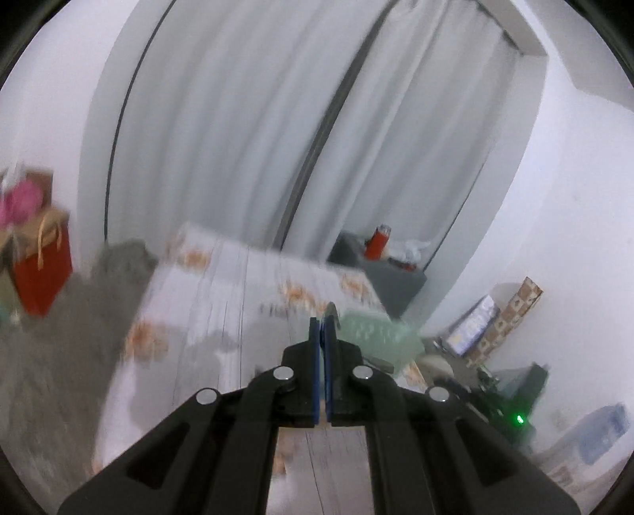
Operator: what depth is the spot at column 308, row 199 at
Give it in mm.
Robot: About 1123 mm from the camera.
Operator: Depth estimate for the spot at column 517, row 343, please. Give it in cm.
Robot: That's 125.9 cm.
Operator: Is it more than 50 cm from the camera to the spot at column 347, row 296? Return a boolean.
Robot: true
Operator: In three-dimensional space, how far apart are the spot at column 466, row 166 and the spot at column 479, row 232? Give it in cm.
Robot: Estimated: 46.2 cm.
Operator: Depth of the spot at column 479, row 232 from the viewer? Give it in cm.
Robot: It's 126.8 cm away.
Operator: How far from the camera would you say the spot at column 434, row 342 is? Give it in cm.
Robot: I'd say 158.9 cm.
